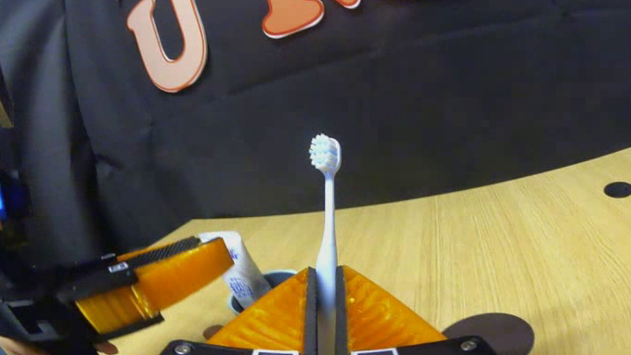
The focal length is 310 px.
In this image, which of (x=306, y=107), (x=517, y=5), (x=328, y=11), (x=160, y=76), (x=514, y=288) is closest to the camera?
(x=514, y=288)

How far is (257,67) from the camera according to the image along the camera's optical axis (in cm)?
54.9

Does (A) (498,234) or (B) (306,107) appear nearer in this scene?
(A) (498,234)

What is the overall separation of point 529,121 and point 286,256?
51.5cm

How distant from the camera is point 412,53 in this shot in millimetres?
431

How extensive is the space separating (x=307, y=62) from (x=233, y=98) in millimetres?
200

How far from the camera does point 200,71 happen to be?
1.978ft

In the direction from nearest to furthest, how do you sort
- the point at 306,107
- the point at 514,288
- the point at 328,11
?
1. the point at 514,288
2. the point at 328,11
3. the point at 306,107

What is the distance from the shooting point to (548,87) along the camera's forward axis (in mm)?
365

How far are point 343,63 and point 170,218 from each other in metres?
0.793

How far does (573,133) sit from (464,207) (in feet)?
0.884

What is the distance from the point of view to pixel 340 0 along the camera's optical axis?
1.369ft

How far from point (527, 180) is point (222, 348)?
58.6 cm

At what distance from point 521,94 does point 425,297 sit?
0.393m

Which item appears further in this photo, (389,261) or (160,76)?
(160,76)

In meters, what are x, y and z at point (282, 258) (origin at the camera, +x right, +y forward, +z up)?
(-0.060, 0.523, -0.168)

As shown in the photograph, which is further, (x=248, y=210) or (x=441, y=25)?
(x=248, y=210)

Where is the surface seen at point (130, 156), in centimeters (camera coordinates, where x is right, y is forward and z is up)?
(-59.4, 82.0, 5.9)

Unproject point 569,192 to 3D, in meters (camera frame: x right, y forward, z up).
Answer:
(0.425, 0.364, -0.047)

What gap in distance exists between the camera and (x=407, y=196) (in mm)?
595

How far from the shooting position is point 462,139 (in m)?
0.484

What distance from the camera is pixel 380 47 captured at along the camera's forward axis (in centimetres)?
44.5

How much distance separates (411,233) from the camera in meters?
0.466
